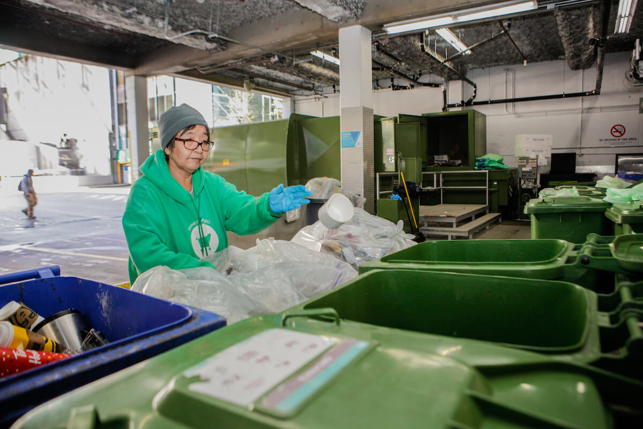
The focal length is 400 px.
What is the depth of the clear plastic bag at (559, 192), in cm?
348.0
